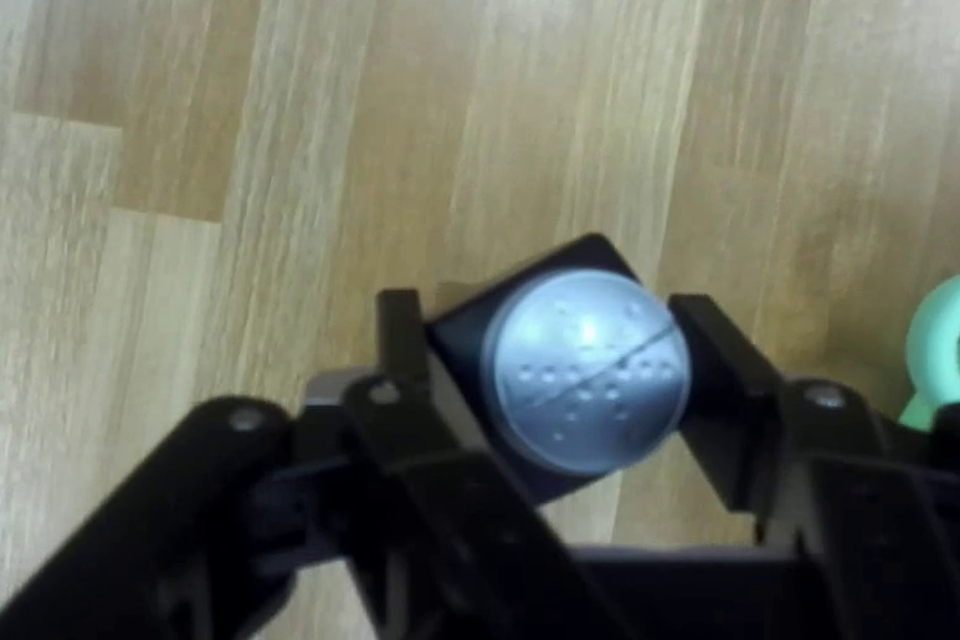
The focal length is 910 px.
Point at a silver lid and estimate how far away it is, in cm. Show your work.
Location: (588, 357)
Endpoints: (554, 273), (619, 468)
Size in pixels = sqrt((619 - 554)^2 + (468 - 273)^2) = 206 px
Physical size: about 3.2 cm
Depth = focal length * physical size / size in pixels = 910 * 3.2 / 206 = 14.1 cm
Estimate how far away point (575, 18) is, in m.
0.228
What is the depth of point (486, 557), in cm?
8.7
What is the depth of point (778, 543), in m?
0.112
